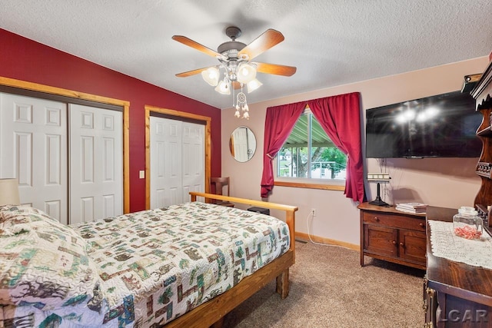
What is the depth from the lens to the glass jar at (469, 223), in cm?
143.0
